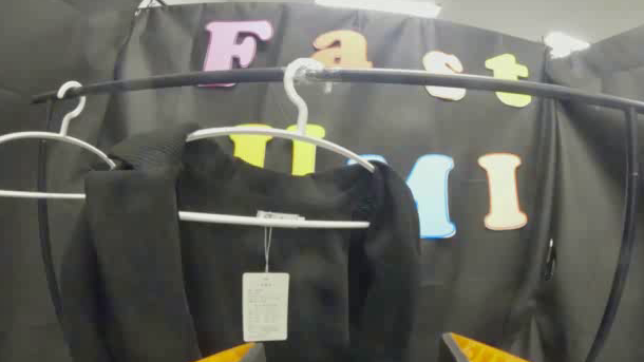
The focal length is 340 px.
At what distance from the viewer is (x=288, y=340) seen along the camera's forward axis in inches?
14.33

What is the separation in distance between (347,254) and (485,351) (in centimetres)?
30.1

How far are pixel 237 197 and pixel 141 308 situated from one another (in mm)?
166

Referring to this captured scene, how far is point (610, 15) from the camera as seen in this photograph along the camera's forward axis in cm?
207.2

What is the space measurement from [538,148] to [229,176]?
1.15 m

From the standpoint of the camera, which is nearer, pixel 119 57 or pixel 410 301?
pixel 410 301

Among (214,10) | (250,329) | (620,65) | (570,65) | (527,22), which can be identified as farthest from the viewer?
(527,22)

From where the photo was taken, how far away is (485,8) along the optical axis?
9.133 feet

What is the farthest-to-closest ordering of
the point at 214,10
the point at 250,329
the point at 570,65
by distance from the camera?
the point at 214,10, the point at 570,65, the point at 250,329

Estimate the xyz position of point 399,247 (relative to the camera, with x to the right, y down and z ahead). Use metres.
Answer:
(0.092, 0.091, 0.390)

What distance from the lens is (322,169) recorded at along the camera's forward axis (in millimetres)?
1146

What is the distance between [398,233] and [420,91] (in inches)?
34.38

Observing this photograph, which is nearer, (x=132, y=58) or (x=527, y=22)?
(x=132, y=58)

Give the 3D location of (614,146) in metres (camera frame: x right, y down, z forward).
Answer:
(0.960, -0.127, 0.792)

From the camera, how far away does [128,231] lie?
202 millimetres

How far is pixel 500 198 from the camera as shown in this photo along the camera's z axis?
3.549 feet

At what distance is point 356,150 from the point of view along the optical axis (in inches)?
44.27

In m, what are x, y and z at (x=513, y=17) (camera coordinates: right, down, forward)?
(2.002, -1.990, 2.758)

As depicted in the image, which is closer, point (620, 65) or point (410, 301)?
point (410, 301)

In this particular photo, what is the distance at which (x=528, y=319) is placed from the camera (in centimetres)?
103.7

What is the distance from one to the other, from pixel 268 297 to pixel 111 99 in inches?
47.40

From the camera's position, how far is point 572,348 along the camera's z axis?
783 millimetres

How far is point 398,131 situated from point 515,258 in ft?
2.25
